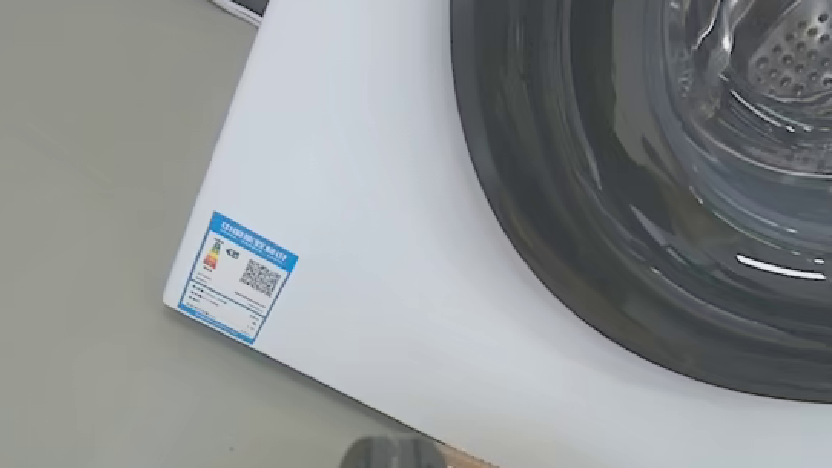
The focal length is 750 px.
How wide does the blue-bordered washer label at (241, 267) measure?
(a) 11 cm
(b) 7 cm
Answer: (b) 7 cm
